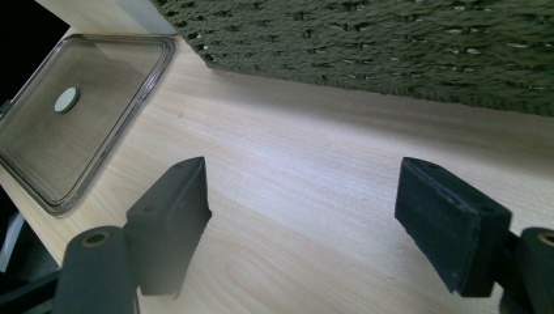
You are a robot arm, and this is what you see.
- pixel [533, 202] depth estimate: 11.2 cm
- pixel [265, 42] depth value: 17.3 cm
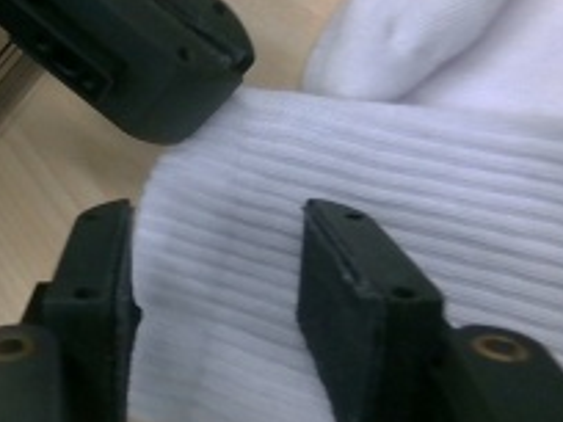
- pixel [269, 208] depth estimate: 12.1 cm
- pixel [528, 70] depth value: 12.4 cm
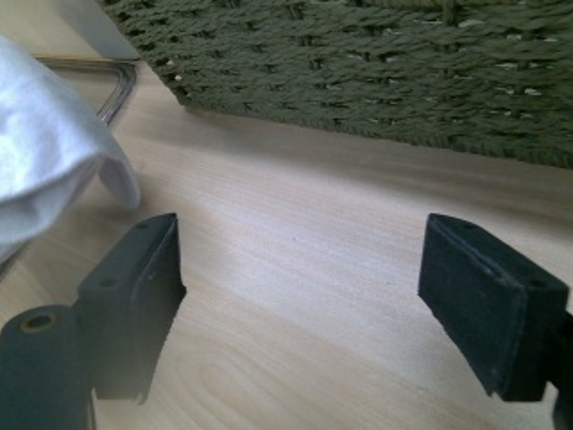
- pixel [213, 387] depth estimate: 15.5 cm
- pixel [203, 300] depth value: 17.6 cm
